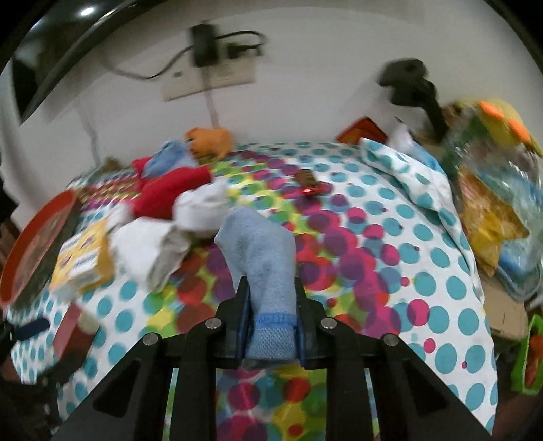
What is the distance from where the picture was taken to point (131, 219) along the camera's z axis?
0.20 metres

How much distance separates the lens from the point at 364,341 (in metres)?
0.07

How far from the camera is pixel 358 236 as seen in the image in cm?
18.4

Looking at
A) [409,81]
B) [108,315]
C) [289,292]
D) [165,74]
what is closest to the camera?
[289,292]

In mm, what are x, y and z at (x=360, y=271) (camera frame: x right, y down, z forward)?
(73, 33, 158)

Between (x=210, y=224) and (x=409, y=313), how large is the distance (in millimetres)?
180

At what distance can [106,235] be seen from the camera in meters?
0.18

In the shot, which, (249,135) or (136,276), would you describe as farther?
(249,135)

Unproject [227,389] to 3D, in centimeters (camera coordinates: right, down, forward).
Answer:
(-2.8, 10.4, 10.6)

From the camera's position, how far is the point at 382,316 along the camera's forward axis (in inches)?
5.05

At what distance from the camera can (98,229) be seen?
0.19 meters

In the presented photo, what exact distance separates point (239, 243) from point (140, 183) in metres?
0.24

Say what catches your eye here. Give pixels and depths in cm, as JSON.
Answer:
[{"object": "light blue sock", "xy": [263, 258], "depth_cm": 10.1}]

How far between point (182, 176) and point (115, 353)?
0.614 ft

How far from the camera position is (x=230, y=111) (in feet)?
1.02

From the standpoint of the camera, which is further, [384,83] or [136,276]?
[384,83]

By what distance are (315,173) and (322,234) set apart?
0.11 m

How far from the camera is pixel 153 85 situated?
27.0 cm
